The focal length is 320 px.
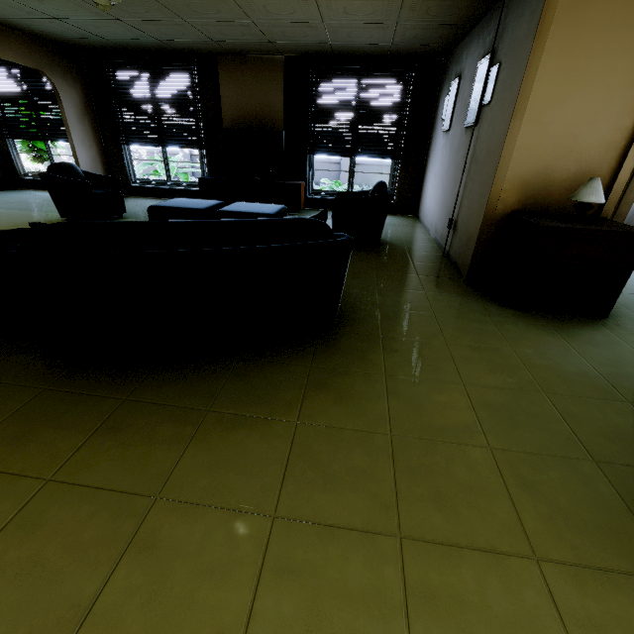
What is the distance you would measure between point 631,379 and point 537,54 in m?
2.72

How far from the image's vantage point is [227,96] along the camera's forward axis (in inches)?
255

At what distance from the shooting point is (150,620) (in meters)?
0.99

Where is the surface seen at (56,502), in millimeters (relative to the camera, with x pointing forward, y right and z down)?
(1288, -1057, 755)

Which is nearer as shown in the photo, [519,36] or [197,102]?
[519,36]

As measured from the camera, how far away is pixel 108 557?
3.71 feet

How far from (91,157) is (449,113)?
7449 millimetres

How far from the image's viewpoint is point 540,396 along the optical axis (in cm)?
198

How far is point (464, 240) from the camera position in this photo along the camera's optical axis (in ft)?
12.7

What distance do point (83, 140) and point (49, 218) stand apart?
2552 mm

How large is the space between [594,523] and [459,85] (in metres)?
5.61

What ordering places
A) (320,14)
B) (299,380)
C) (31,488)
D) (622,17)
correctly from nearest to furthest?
(31,488) → (299,380) → (622,17) → (320,14)

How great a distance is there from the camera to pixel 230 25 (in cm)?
465

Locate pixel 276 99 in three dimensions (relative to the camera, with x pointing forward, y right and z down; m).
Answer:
(6.39, -0.81, -4.38)

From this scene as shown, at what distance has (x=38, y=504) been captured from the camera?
1277 millimetres

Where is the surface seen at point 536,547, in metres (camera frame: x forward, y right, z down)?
(1.22, 0.84, 0.89)

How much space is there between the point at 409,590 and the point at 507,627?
30 centimetres

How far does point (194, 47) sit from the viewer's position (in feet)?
19.2

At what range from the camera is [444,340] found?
2.52m

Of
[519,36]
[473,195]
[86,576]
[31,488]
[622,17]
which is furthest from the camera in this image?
[473,195]

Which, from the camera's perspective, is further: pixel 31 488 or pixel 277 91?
pixel 277 91

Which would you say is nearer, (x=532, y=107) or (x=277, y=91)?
(x=532, y=107)

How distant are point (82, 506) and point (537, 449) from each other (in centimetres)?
211
